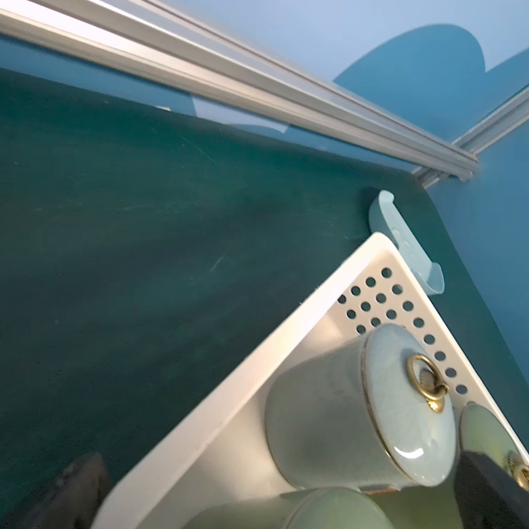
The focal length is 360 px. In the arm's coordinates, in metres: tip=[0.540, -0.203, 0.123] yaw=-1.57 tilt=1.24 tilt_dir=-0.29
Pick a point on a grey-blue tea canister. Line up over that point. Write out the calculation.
Grey-blue tea canister: at (361, 425)
Where the gripper would land: (126, 500)
Offset right in the picture ~ 0.079 m
Offset up in the picture ~ 0.028 m
Picture right, in the arm's axes = (cos(yaw), sin(yaw)) = (cos(-1.57), sin(-1.57)) = (0.001, -1.000)
Picture up, in the arm's axes = (-sin(yaw), cos(yaw)) = (1.000, 0.001)
Move = offset right * picture right + offset up * picture up = 0.079 * (0.001, -1.000) + 0.028 * (1.000, 0.001) = (0.028, -0.079) m
Target = tip + move = (0.540, -0.203) + (0.028, -0.079) = (0.568, -0.282) m
Length of the move = sqrt(0.028**2 + (-0.079)**2) = 0.084 m
Already lined up (within 0.02 m)? 0.084 >= 0.02, so no
